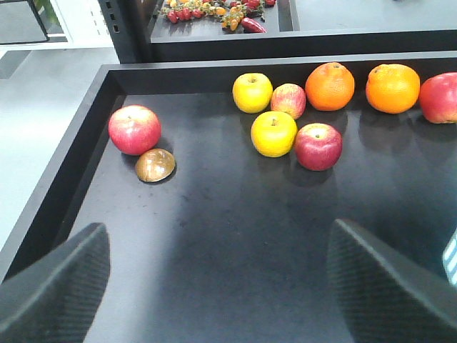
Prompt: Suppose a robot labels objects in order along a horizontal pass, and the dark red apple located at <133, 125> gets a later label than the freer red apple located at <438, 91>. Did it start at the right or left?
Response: right

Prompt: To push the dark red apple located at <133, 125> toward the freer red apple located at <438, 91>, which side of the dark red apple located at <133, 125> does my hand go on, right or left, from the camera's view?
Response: left

